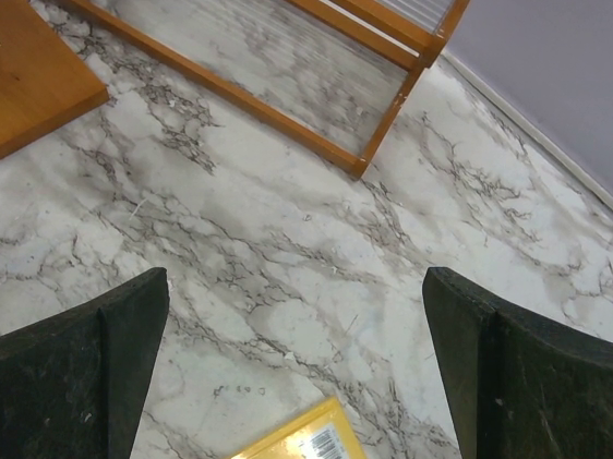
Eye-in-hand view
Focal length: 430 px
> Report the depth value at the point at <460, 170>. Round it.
49 centimeters.
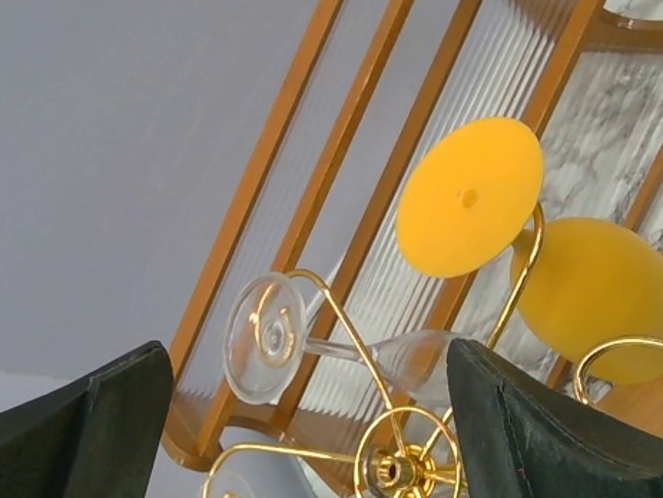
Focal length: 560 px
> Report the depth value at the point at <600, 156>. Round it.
56 centimeters.
